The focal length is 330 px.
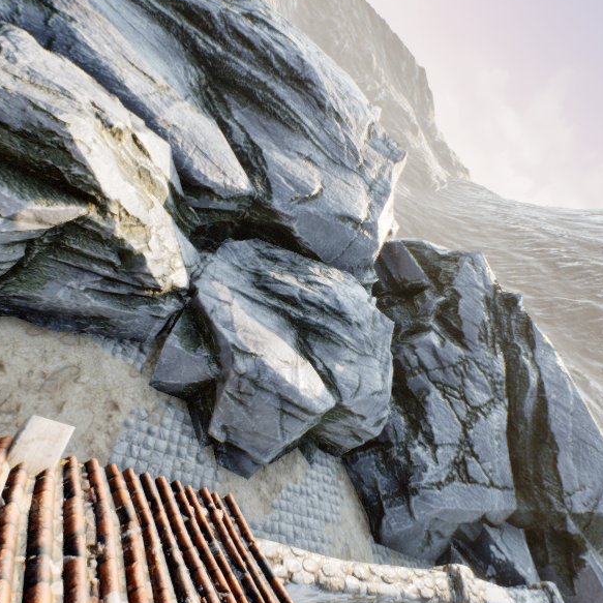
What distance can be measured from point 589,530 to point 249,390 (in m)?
14.5

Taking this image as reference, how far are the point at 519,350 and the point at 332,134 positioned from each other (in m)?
12.0

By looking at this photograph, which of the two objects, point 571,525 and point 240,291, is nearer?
point 240,291

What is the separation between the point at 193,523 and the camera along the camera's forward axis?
3.20m

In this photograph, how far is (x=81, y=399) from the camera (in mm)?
6367

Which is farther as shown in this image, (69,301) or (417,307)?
(417,307)

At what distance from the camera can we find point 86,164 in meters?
5.46

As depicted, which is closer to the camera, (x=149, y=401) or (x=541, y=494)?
(x=149, y=401)

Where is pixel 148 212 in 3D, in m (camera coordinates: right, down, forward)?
(-3.20, -1.86, 6.98)

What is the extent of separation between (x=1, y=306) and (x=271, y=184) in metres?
7.03

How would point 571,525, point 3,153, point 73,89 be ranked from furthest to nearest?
point 571,525
point 73,89
point 3,153

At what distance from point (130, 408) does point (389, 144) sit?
15414 millimetres

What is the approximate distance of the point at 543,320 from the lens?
64590 millimetres

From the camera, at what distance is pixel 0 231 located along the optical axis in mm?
4743

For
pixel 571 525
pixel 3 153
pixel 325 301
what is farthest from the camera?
pixel 571 525

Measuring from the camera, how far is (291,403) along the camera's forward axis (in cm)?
766

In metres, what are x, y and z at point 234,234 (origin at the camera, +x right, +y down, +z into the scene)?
(-2.22, -2.23, 11.01)

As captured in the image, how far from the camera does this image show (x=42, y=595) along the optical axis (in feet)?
6.09

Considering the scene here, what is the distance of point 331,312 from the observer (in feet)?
33.0

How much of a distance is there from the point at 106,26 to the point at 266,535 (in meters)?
13.3

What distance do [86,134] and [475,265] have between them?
612 inches

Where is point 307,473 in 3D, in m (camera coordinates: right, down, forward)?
(0.19, 4.96, 9.60)

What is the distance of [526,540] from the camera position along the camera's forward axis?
39.3ft
